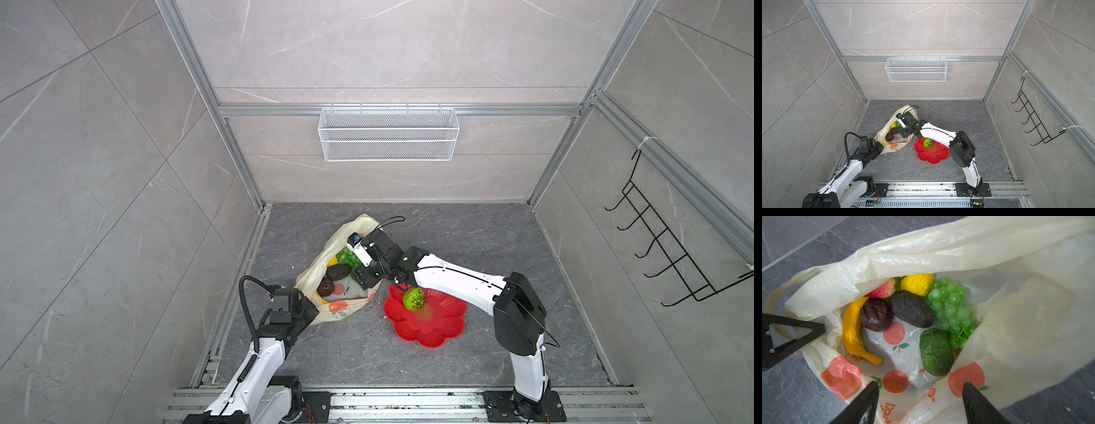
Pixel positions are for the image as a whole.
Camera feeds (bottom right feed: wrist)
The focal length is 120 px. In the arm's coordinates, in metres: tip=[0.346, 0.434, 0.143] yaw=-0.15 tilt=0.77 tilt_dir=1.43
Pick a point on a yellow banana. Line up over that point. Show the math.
Yellow banana: pixel (852, 331)
Where the gripper would land: (921, 371)
Gap right in the image: about -0.122 m
Gap up in the image: about 0.064 m
Image right, in the arm's axes = (cos(yaw), sin(yaw)) = (cos(-0.15), sin(-0.15)) = (0.989, -0.149)
Image up, in the arm's axes = (-sin(yaw), cos(yaw)) = (0.149, 0.989)
Move = gap right * image right + gap up * image up = -0.122 * (0.989, -0.149) + 0.064 * (0.149, 0.989) = (-0.111, 0.081) m
Target = tip + move = (0.346, 0.434) + (-0.111, 0.081) = (0.235, 0.515) m
Length of the move = sqrt((-0.111)^2 + 0.081^2) = 0.137 m
Lined up before the move (within 0.02 m)? 0.137 >= 0.02, so no
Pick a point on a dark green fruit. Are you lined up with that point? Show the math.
Dark green fruit: pixel (935, 351)
Where the gripper would land: (921, 371)
Gap right in the image: about 0.023 m
Gap up in the image: about 0.029 m
Image right, in the arm's axes = (cos(yaw), sin(yaw)) = (cos(-0.15), sin(-0.15)) = (0.989, -0.149)
Image up, in the arm's axes = (-sin(yaw), cos(yaw)) = (0.149, 0.989)
Move = gap right * image right + gap up * image up = 0.023 * (0.989, -0.149) + 0.029 * (0.149, 0.989) = (0.027, 0.025) m
Target = tip + move = (0.346, 0.434) + (0.027, 0.025) = (0.373, 0.459) m
Length of the move = sqrt(0.027^2 + 0.025^2) = 0.037 m
Lined up (within 0.02 m)? 0.037 >= 0.02, so no
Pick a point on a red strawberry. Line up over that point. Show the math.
Red strawberry: pixel (882, 290)
Where the gripper would land: (921, 371)
Gap right in the image: about -0.062 m
Gap up in the image: about 0.121 m
Image right, in the arm's axes = (cos(yaw), sin(yaw)) = (cos(-0.15), sin(-0.15)) = (0.989, -0.149)
Image up, in the arm's axes = (-sin(yaw), cos(yaw)) = (0.149, 0.989)
Move = gap right * image right + gap up * image up = -0.062 * (0.989, -0.149) + 0.121 * (0.149, 0.989) = (-0.043, 0.129) m
Target = tip + move = (0.346, 0.434) + (-0.043, 0.129) = (0.303, 0.563) m
Length of the move = sqrt((-0.043)^2 + 0.129^2) = 0.136 m
Lined up before the move (within 0.02 m)? 0.136 >= 0.02, so no
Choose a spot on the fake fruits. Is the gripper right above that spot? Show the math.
Fake fruits: pixel (911, 309)
Where the gripper would land: (921, 371)
Gap right in the image: about -0.015 m
Gap up in the image: about 0.095 m
Image right, in the arm's axes = (cos(yaw), sin(yaw)) = (cos(-0.15), sin(-0.15)) = (0.989, -0.149)
Image up, in the arm's axes = (-sin(yaw), cos(yaw)) = (0.149, 0.989)
Move = gap right * image right + gap up * image up = -0.015 * (0.989, -0.149) + 0.095 * (0.149, 0.989) = (-0.001, 0.096) m
Target = tip + move = (0.346, 0.434) + (-0.001, 0.096) = (0.345, 0.530) m
Length of the move = sqrt((-0.001)^2 + 0.096^2) = 0.096 m
Lined up (within 0.02 m)? 0.096 >= 0.02, so no
